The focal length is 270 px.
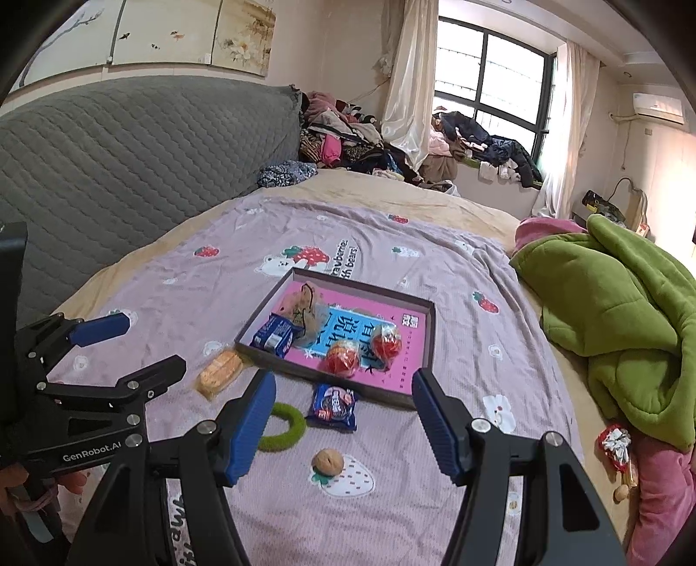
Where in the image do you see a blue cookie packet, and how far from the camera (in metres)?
(333, 403), 0.335 metres

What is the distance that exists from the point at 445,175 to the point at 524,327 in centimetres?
229.8

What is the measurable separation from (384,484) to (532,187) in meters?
3.024

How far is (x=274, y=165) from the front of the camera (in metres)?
1.316

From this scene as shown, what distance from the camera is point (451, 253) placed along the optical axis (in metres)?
0.732

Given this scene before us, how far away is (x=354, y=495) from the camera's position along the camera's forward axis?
248mm

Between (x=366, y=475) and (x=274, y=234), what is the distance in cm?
63.4

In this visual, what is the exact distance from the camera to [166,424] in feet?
0.908

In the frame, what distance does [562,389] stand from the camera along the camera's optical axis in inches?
14.96

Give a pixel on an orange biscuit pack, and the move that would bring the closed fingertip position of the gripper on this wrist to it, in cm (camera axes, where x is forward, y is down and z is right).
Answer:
(220, 368), offset (22.1, 5.7, -18.3)

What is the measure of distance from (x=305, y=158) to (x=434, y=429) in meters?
1.829

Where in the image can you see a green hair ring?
(285, 425)

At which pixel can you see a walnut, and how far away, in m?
[329, 462], 0.264 m

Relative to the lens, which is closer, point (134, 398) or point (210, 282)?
point (134, 398)

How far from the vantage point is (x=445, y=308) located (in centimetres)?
54.4

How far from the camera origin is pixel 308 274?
1.804ft

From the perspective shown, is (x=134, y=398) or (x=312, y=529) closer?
(x=134, y=398)

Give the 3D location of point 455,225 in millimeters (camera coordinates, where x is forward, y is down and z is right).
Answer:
(997, -322, 448)

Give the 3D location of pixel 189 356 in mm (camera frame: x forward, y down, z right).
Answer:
(376, 85, -254)

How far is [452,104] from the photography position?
2313mm

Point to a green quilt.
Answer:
(618, 283)

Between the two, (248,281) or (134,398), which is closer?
(134,398)
